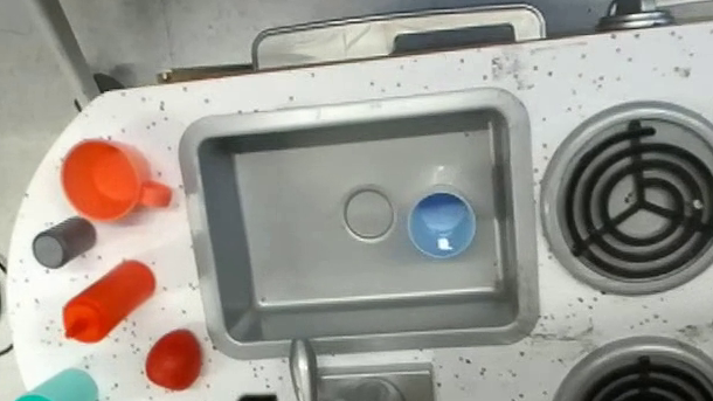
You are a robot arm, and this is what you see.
Please work out how wide the blue cup seen at (441, 222) is. A rough figure will do.
About 0.05 m
What's the camera depth reading for the red cup seen at (102, 181)? A rough figure will do.
About 0.60 m
